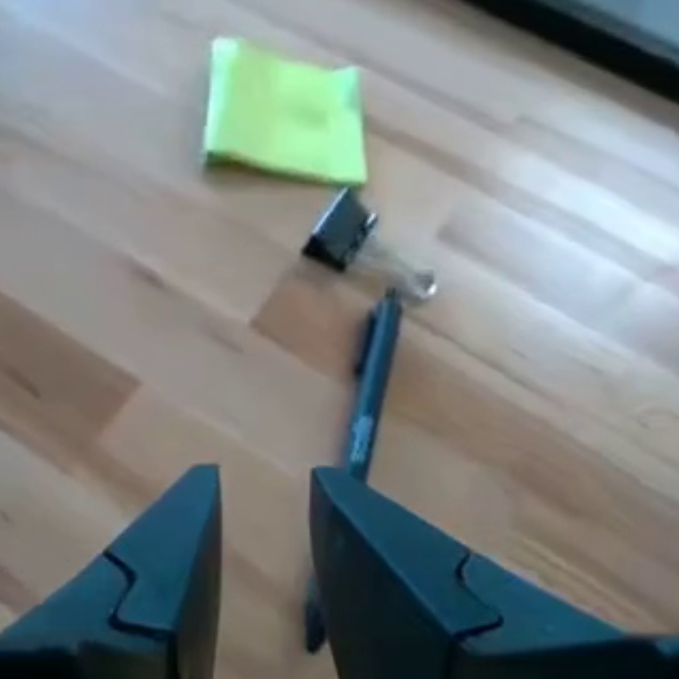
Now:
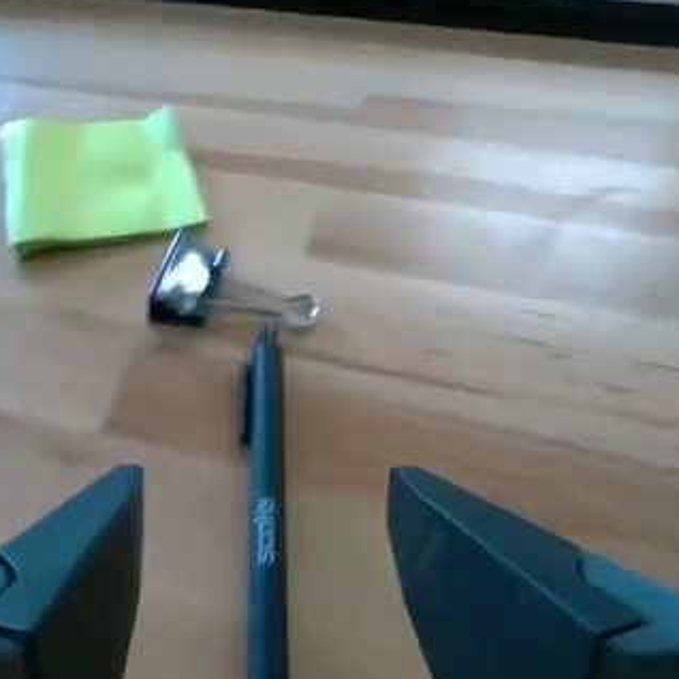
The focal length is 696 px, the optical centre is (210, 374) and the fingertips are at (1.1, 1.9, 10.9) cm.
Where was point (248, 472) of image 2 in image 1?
[356, 395]
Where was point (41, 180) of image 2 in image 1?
[238, 100]
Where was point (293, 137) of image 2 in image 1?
[451, 132]
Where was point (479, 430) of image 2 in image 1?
[532, 421]
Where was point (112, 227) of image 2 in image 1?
[287, 161]
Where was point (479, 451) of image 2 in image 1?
[530, 437]
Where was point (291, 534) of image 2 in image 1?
[377, 452]
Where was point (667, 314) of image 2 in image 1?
out of view
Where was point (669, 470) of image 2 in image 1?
[661, 496]
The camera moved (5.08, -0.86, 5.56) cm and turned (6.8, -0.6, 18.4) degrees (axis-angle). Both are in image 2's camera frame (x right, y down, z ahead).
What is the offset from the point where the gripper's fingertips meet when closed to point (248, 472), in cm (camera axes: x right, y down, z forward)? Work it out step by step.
Same point in image 1: (356, 395)
Lens distortion: small
Without the rotation = (356, 395) rotated by (-6.8, 0.6, -18.4) degrees = (377, 428)
Disparity in x = 377 - 248 = 129 px
Pixels from centre = 377 - 210 = 167 px
Depth = (focal length * move right - pixels from centre * move ahead) / disparity = (696 * 5.08 - 167 * 5.56) / 129 = (3535.68 - 928.52) / 129 = 2607.16 / 129 = 20.2 cm
Right of the camera = (x - centre x) * depth / focal length = (248 - 210) * 20.2 / 696 = 1.1 cm
Down from the camera = (y - centre y) * depth / focal length = (472 - 374) * 20.2 / 696 = 2.8 cm
From the fingertips = (right, down, depth) - fingertips = (1.1, 2.8, 20.2) - (1.1, 1.9, 10.9) = (0.0, 0.9, 9.3) cm
Between the fingers? no
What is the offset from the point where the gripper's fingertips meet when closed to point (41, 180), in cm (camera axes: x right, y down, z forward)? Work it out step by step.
Same point in image 1: (238, 100)
Lens distortion: small
Without the rotation = (238, 100) rotated by (-6.8, 0.6, -18.4) degrees = (172, 194)
Disparity in x = 172 - 41 = 131 px
Pixels from centre = 172 - 210 = -38 px
Depth = (focal length * move right - pixels from centre * move ahead) / disparity = (696 * 5.08 - (-38) * 5.56) / 131 = (3535.68 - (-211.28)) / 131 = 3746.96 / 131 = 28.6 cm
Right of the camera = (x - centre x) * depth / focal length = (41 - 210) * 28.6 / 696 = -6.9 cm
Down from the camera = (y - centre y) * depth / focal length = (180 - 374) * 28.6 / 696 = -8.0 cm
From the fingertips = (right, down, depth) - fingertips = (-6.9, -8.0, 28.6) - (1.1, 1.9, 10.9) = (-8.0, -9.9, 17.7) cm
Between the fingers? no
